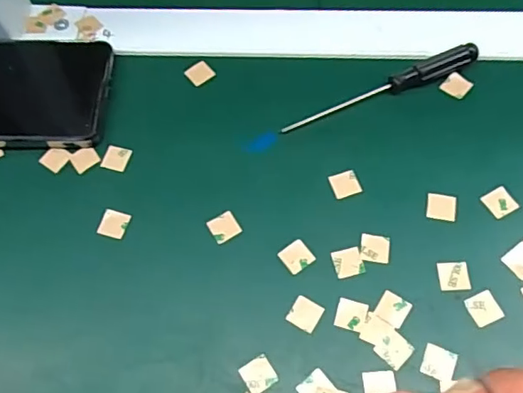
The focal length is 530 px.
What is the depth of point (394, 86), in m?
0.325
